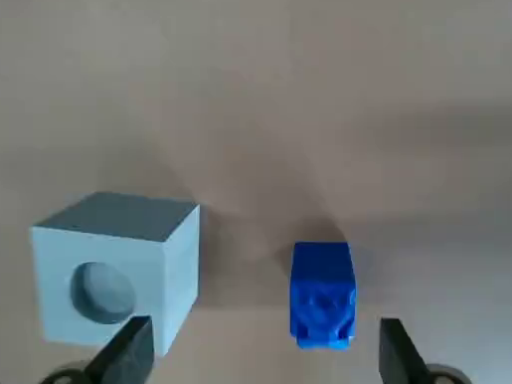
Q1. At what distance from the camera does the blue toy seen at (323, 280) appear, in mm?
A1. 259 millimetres

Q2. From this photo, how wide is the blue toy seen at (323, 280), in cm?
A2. 4.3 centimetres

